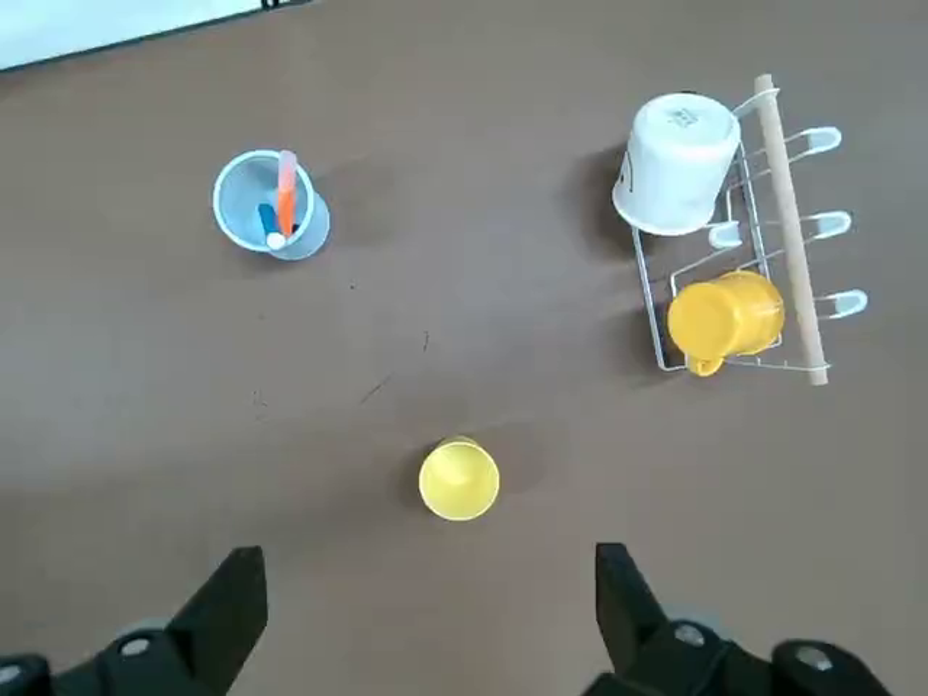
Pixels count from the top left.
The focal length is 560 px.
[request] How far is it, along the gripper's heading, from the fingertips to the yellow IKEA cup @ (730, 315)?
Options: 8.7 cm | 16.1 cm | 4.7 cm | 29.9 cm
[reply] 29.9 cm
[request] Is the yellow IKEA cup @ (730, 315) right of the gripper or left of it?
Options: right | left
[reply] right
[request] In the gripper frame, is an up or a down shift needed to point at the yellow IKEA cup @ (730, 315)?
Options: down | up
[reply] up
